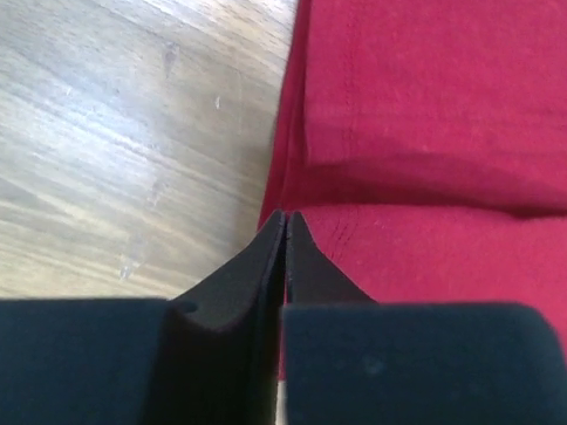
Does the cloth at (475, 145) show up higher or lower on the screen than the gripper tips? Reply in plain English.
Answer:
The cloth at (475, 145) is higher in the image.
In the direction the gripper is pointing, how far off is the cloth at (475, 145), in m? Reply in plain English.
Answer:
Approximately 0.06 m.
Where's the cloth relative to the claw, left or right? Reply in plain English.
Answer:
The answer is right.
